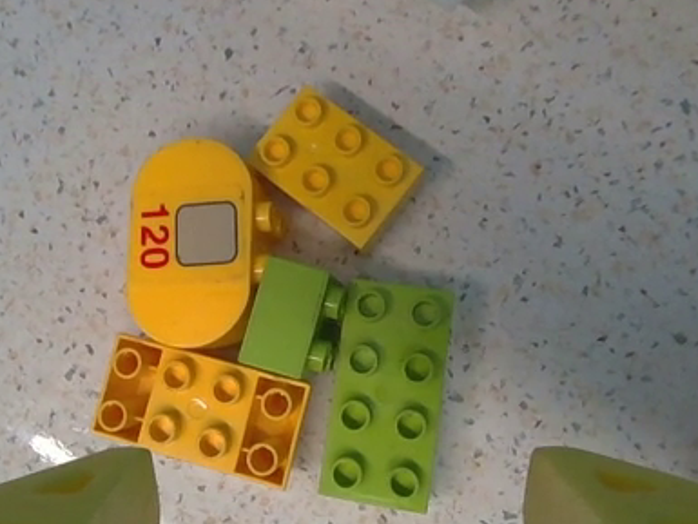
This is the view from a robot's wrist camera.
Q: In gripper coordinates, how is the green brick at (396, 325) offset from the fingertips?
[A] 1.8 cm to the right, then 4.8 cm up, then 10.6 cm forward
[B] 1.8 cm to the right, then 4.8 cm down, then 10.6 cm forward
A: B
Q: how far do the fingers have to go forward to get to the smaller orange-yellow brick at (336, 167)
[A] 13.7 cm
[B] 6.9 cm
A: A
